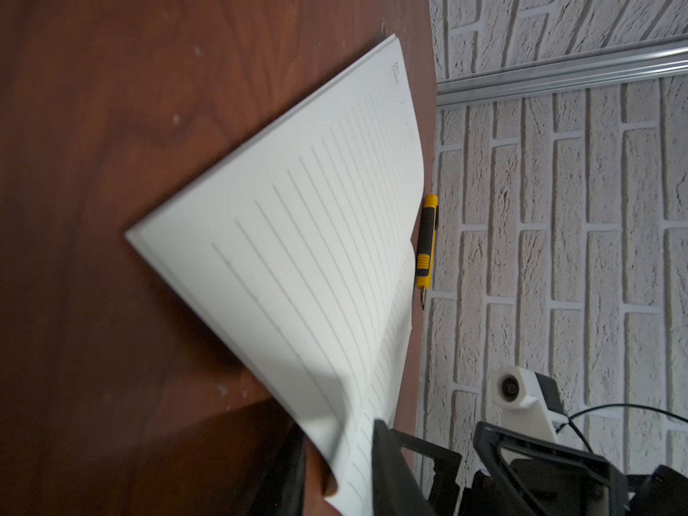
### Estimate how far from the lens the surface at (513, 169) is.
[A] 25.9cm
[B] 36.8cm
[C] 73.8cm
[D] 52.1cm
D

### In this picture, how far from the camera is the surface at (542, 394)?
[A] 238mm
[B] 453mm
A

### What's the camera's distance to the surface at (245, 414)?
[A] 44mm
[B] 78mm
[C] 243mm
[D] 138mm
B

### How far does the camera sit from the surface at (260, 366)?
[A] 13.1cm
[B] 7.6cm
B

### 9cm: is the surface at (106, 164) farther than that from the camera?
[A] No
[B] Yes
A

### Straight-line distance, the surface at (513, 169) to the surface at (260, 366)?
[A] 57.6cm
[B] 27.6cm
A

